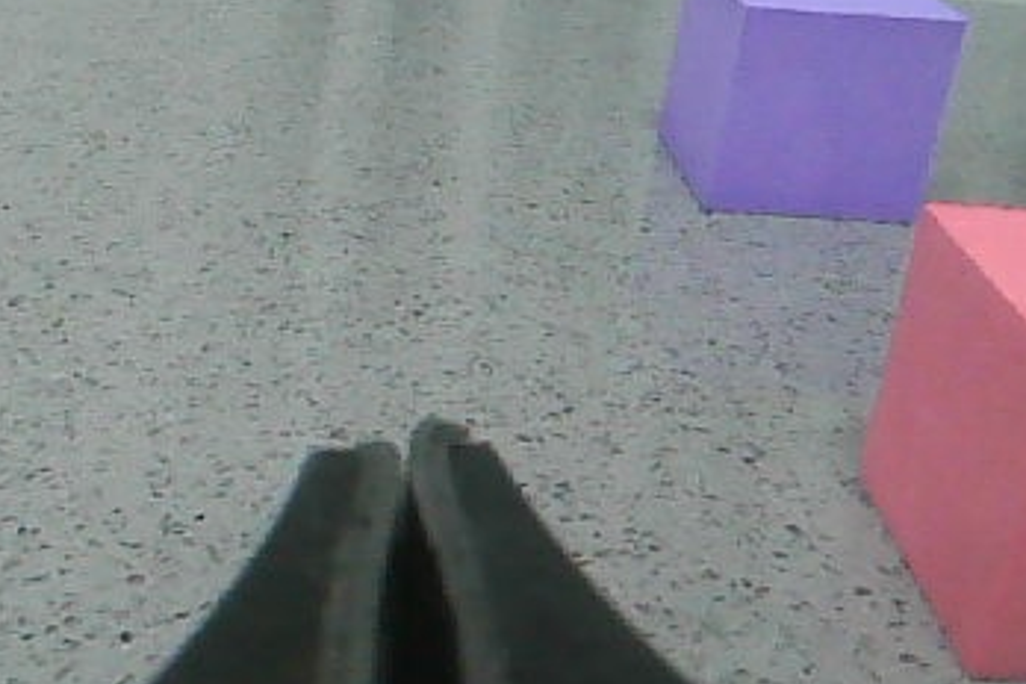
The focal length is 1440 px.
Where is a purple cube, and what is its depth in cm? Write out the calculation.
Location: (812, 72)
Edges: (673, 66), (940, 111)
Size in pixels = √((940 − 673)² + (111 − 66)²) = 271 px
Actual size ≈ 7.9 cm
Distance = focal length × actual size / size in pixels = 1440 × 7.9 / 271 = 42.0 cm
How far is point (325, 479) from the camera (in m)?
0.111
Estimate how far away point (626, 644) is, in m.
0.086
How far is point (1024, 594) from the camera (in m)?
0.229
